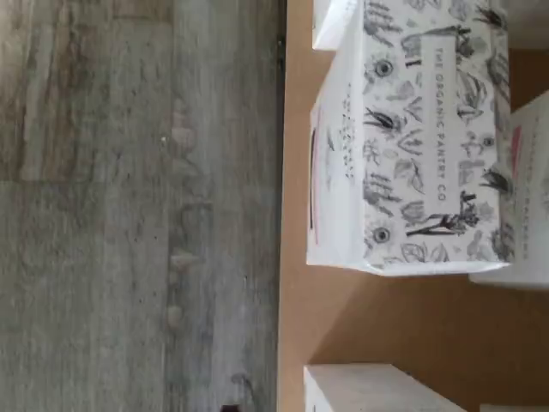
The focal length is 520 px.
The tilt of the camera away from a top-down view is 8°.
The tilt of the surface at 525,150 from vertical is 0°.
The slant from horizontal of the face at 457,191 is 4°.
